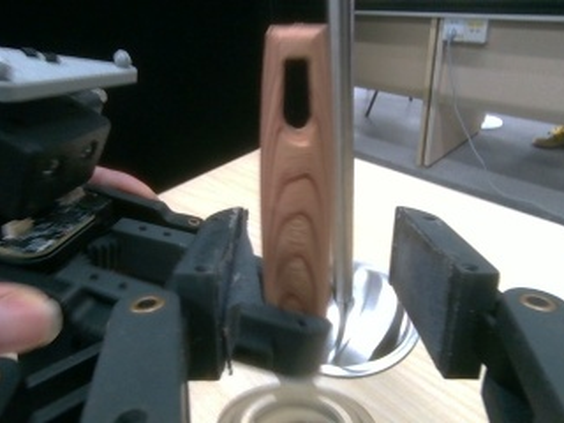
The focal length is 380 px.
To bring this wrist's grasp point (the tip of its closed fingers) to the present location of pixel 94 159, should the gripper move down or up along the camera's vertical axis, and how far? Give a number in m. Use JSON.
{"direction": "up", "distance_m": 0.028}

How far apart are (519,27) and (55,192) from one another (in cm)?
167.6

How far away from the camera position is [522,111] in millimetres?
1490

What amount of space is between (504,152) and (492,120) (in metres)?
0.42

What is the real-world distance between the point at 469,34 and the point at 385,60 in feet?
1.29

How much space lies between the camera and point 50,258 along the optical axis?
12.8 cm

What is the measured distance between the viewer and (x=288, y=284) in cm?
14.5

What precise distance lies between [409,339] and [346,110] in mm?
213

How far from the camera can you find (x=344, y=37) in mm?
248

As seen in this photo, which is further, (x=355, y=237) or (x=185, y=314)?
(x=355, y=237)

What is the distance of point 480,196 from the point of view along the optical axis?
1748 millimetres

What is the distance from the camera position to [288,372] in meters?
0.13

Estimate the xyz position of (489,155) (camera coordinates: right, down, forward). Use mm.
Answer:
(1120, -300, 2054)

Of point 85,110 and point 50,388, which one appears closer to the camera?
point 50,388

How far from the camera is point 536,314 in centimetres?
6.4

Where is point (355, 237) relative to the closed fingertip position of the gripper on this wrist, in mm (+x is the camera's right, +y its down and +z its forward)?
(81, 25, 362)

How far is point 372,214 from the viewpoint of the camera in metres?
0.51

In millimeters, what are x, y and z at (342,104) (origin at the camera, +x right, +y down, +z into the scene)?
(43, -75, 268)

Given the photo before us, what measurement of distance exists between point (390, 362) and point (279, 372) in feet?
0.74

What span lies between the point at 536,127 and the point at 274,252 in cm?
268.2

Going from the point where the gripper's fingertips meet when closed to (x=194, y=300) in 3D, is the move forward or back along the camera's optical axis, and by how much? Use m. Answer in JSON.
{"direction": "back", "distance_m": 0.041}

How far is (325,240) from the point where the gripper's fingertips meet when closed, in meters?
0.03

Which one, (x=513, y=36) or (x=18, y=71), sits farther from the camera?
(x=513, y=36)

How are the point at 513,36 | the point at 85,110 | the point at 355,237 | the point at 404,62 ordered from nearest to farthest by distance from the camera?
the point at 85,110 → the point at 355,237 → the point at 513,36 → the point at 404,62

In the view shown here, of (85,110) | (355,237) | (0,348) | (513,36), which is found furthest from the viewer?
(513,36)

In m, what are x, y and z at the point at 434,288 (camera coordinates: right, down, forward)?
(0.032, 0.016, 0.080)

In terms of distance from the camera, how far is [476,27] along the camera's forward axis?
1458 mm
